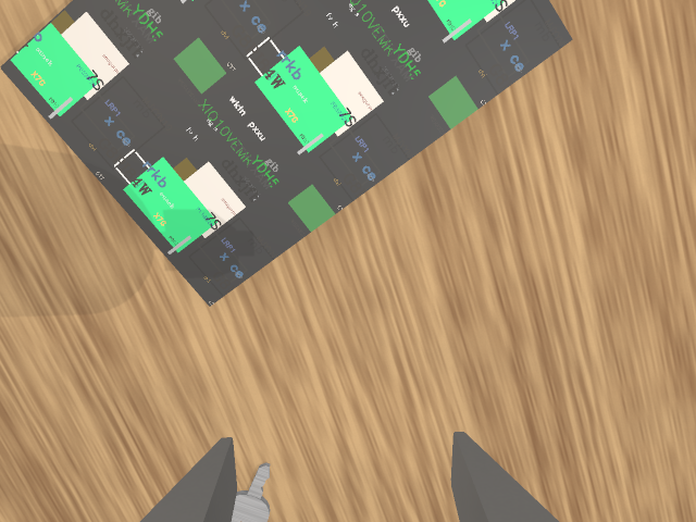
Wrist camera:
**Question:** Roughly how far is the book located at (x=265, y=107) from the key located at (x=252, y=499) in the actual scene? In centimetres, please. Answer in JSON.
**Answer:** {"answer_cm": 21.7}

**Question:** What depth would a depth sensor at the camera report for the key located at (x=252, y=499)? In centimetres, please. Answer in JSON.
**Answer:** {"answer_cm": 33.6}

**Question:** is the book located at (x=265, y=107) further away than 44 cm from cam
Answer in JSON.
**Answer:** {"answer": false}

**Question:** i need the depth for the point at (x=311, y=113)
In centimetres, please. Answer in JSON.
**Answer:** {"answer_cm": 26.5}

**Question:** What's the range from the camera to the point at (x=662, y=270)? In centimetres, please. Answer in JSON.
**Answer:** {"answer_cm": 29.6}

**Question:** Is the point at (x=312, y=26) farther from the camera than the point at (x=64, y=337)? Answer in JSON.
**Answer:** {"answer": false}

